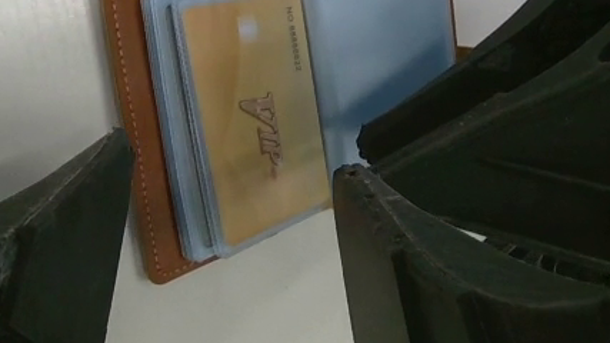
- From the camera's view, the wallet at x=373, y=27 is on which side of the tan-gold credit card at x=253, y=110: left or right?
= right
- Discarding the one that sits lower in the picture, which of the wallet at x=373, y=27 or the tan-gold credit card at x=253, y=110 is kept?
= the wallet
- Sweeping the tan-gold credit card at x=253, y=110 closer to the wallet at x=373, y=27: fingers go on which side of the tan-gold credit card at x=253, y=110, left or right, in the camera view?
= left
